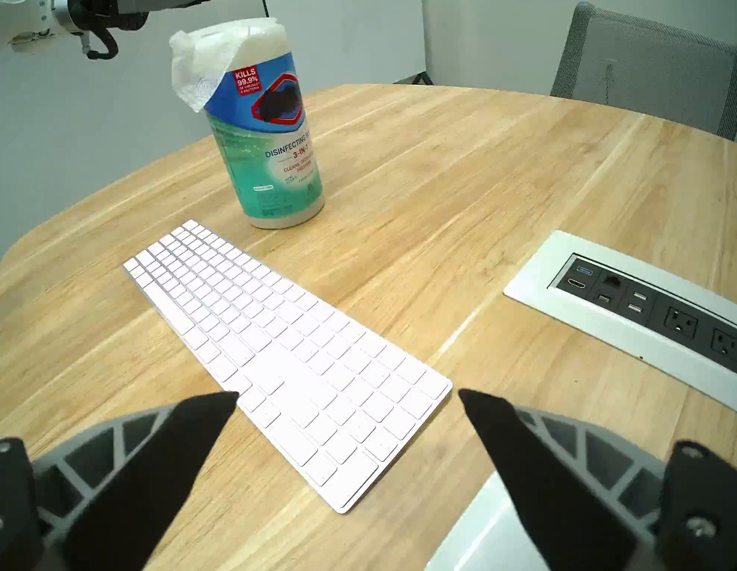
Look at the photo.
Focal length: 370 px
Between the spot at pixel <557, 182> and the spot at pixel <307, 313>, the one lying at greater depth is the spot at pixel <557, 182>.
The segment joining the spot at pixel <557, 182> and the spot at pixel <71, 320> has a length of 61.8 centimetres.
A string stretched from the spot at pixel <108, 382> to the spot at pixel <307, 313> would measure 19.6 centimetres.
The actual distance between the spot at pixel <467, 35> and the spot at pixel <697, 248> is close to 263.0 centimetres.
